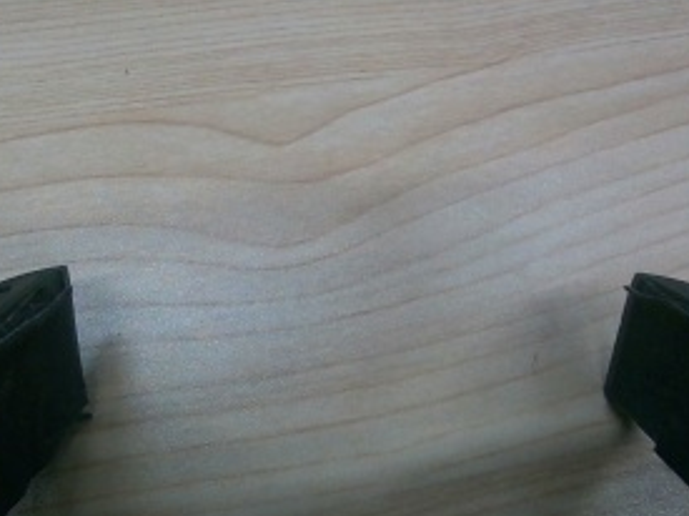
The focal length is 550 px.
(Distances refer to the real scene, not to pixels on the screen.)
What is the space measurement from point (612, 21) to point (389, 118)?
6.5cm

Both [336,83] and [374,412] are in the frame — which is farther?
[336,83]

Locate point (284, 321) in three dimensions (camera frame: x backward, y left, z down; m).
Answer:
(-0.106, 0.012, 0.013)

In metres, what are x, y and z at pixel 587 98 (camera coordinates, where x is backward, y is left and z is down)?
(-0.131, -0.055, -0.036)

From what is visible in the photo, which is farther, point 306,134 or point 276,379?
point 306,134

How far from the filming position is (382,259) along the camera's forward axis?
113 mm

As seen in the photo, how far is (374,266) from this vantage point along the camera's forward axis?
112 mm

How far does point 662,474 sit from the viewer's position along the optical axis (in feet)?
0.341

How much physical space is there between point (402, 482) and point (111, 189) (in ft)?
0.271

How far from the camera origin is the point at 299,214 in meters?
0.114

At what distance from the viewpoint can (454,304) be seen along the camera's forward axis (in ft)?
0.363

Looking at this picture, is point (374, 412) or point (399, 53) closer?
point (374, 412)

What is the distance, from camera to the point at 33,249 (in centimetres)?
10.6

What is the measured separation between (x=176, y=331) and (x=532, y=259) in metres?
0.074

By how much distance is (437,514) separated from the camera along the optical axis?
0.096 m

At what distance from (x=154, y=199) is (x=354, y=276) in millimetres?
45

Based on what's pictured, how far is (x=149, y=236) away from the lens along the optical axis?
10.9cm

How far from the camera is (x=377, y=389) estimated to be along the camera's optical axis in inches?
4.04

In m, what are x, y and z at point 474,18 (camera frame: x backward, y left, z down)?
(-0.140, -0.032, -0.059)

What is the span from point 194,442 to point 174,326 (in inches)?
0.87

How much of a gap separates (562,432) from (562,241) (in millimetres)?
39
